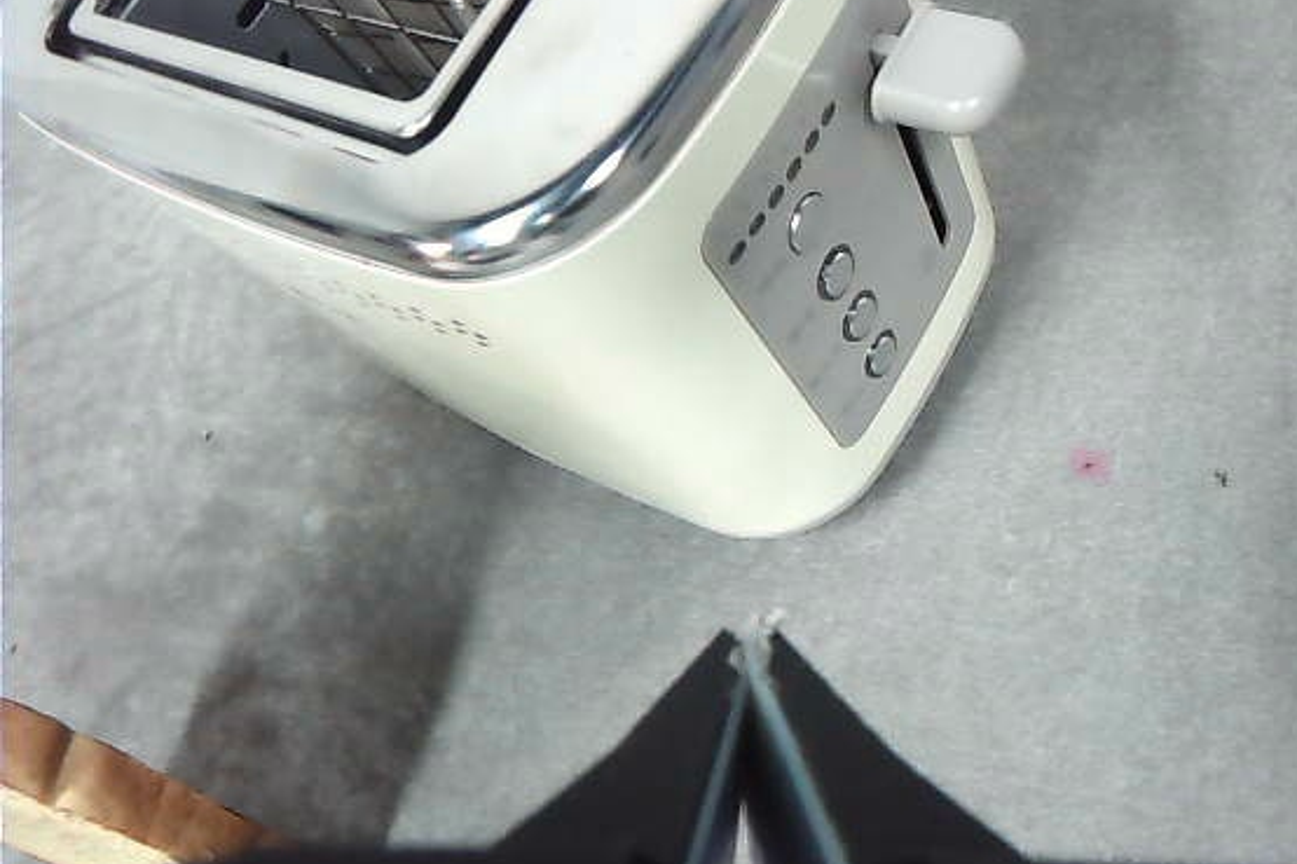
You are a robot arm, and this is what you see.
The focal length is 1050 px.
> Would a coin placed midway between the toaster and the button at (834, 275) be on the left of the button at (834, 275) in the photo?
Yes
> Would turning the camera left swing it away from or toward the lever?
Away from
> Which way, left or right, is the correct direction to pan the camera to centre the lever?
Right
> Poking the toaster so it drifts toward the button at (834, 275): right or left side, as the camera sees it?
Left
